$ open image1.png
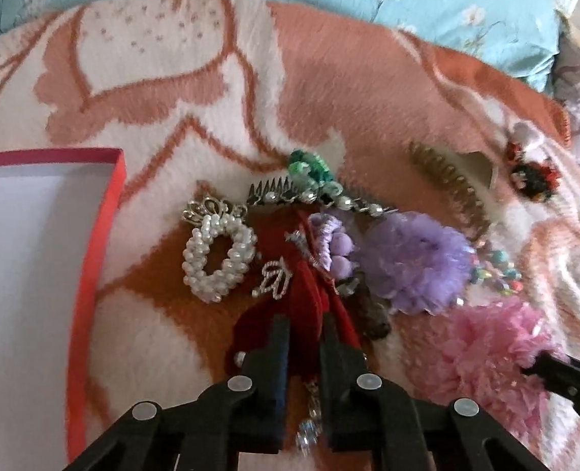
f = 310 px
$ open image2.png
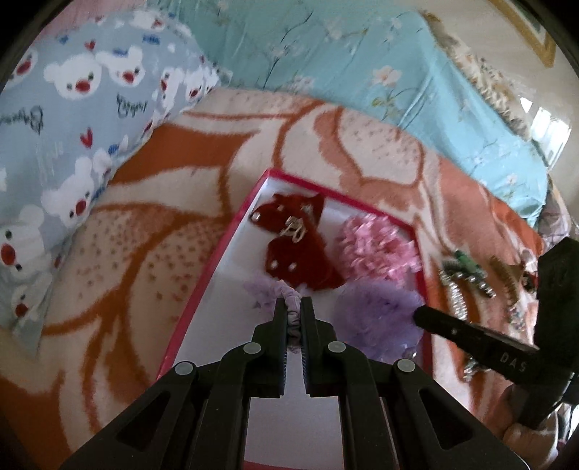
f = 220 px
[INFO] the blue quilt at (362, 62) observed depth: 312 mm.
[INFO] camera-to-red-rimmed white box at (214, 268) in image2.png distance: 172 mm.
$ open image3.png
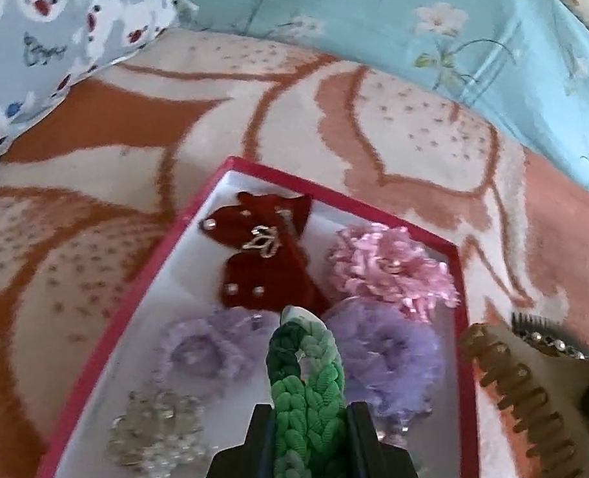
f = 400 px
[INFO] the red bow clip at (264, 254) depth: 270 mm.
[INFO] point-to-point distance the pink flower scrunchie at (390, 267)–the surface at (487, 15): 403 mm.
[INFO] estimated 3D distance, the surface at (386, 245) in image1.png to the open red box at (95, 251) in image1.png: 190 mm.
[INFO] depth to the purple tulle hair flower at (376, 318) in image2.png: 177 mm.
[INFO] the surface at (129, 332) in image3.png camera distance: 206 mm.
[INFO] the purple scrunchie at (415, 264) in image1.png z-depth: 200 mm.
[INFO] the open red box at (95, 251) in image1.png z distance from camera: 163 mm.
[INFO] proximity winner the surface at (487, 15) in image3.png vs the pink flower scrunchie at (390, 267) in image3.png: The pink flower scrunchie at (390, 267) in image3.png.
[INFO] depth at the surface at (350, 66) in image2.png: 323 mm.
